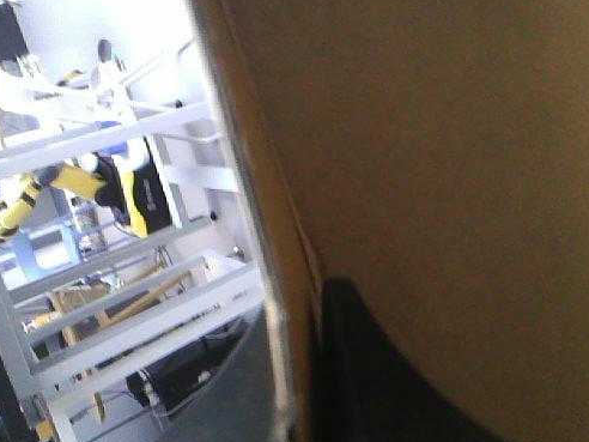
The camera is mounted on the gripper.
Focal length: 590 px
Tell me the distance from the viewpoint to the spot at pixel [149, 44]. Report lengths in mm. 2739 millimetres
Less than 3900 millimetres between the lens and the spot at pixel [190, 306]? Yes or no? yes
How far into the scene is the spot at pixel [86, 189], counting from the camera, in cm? 320.6 centimetres
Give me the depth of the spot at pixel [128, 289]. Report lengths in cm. 274.1 centimetres
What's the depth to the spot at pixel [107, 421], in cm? 201.1 centimetres
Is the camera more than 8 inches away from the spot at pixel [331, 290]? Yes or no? no
